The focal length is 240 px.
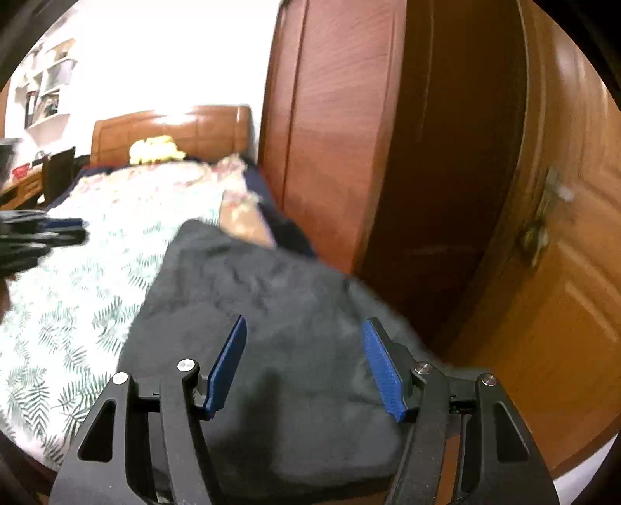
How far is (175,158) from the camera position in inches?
58.74

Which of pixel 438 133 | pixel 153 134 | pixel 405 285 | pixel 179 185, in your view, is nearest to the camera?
pixel 438 133

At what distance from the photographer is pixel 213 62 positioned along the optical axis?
1401 millimetres

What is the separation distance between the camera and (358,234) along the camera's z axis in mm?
514

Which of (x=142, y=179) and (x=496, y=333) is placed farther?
(x=142, y=179)

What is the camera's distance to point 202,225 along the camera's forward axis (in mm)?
328

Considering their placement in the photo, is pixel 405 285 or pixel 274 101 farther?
pixel 274 101

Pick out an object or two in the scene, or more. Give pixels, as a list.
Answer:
- dark garment (272, 311)

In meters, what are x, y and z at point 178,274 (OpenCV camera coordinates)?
(-0.140, 0.018, 0.240)

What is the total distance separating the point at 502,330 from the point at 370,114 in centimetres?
77.5

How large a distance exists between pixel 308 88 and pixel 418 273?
0.714m

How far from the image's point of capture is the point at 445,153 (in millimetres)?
398

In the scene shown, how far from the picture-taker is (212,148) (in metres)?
1.689

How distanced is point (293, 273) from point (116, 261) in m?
0.586

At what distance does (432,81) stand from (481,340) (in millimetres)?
820

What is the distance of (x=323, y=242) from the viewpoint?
27.33 inches

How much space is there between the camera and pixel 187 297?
21.4 centimetres

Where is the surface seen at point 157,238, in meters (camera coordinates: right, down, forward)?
(-0.456, -0.059, 0.641)
